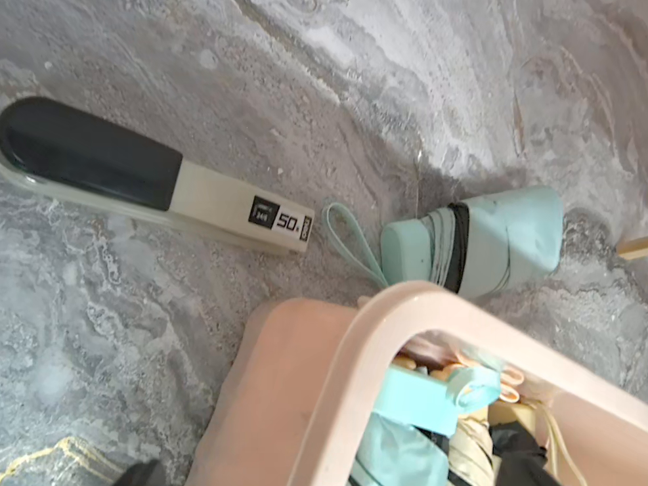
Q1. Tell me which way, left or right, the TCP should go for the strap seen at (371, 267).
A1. right

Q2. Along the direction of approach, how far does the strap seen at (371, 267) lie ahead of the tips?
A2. about 0.191 m

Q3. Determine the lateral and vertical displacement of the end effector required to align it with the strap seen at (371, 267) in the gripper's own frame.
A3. 0.027 m right; 0.070 m down

